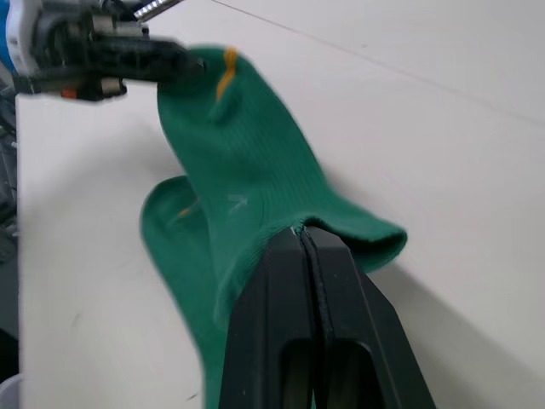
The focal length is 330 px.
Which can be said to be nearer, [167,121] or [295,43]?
[167,121]

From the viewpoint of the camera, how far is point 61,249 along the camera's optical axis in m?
0.275

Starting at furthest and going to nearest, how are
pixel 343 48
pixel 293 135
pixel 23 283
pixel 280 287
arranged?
pixel 343 48
pixel 23 283
pixel 293 135
pixel 280 287

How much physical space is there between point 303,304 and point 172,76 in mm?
182

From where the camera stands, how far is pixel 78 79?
8.33 inches

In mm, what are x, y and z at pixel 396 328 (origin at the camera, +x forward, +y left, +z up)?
(60, -23, -23)

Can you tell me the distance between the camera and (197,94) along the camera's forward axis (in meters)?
0.205

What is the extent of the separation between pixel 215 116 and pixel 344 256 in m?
0.147

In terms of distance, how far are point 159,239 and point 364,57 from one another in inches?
10.70

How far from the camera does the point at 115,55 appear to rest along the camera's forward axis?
0.203 m

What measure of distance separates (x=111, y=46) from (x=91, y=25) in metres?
0.020

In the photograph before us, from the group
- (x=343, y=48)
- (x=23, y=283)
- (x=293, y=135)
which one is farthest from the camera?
(x=343, y=48)

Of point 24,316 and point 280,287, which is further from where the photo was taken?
point 24,316

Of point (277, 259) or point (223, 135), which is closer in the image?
point (277, 259)

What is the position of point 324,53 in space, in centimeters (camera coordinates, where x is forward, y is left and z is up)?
(36.5, -5.8, 16.6)

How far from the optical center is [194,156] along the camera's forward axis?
0.659ft

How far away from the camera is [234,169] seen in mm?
185

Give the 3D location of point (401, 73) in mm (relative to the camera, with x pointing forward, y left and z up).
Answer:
(314, -124, 124)

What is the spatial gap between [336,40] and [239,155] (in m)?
0.267

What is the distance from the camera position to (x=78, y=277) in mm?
252

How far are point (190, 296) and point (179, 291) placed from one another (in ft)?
0.035

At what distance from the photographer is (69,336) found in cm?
22.3

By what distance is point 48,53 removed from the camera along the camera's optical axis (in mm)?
204
